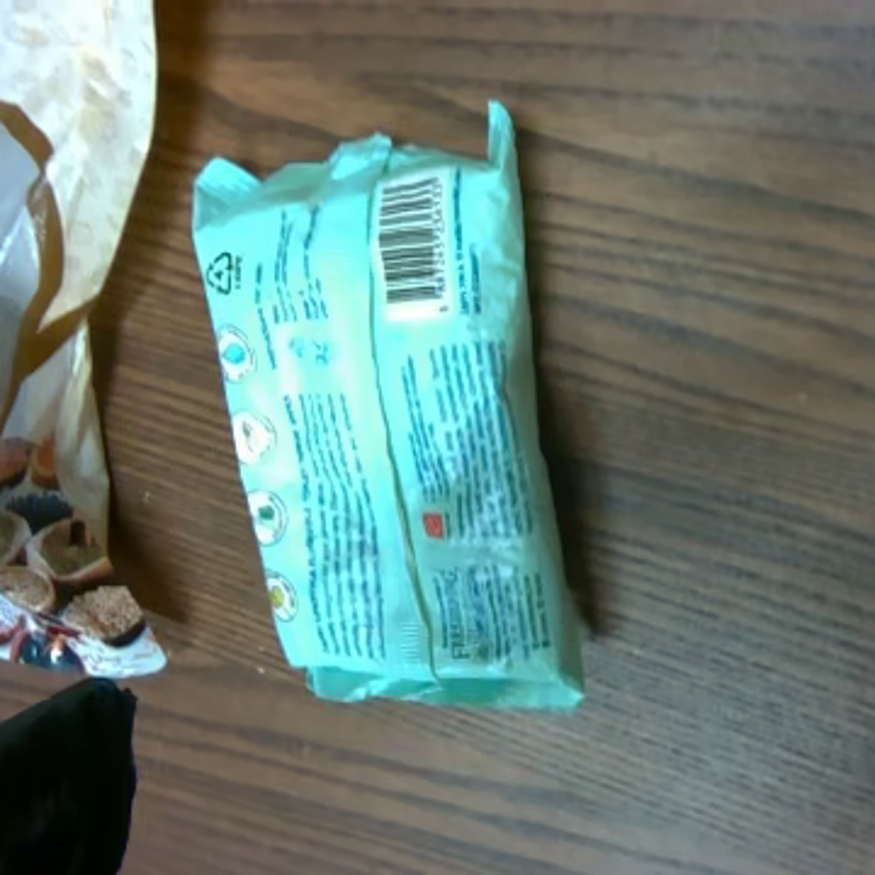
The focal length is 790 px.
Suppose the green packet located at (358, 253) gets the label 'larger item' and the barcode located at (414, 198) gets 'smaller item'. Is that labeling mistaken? No
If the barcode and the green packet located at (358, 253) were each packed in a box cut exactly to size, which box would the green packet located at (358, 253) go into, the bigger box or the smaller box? The bigger box
